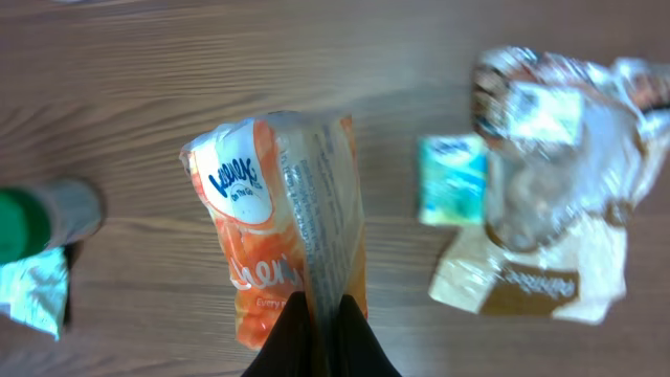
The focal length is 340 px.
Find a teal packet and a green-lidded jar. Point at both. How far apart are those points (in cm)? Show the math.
Teal packet: at (452, 155), depth: about 27.3 cm
Green-lidded jar: at (49, 211), depth: about 29.9 cm
Difference in the image plane: about 35.0 cm
Depth difference = 29.9 - 27.3 = 2.6 cm
Straight-line distance = sqrt(difference in the image plane^2 + depth difference^2) = sqrt(35.0^2 + 2.6^2) = 35.1 cm
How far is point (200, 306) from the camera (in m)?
0.36
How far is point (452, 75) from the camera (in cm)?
29.2
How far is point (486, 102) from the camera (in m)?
0.27
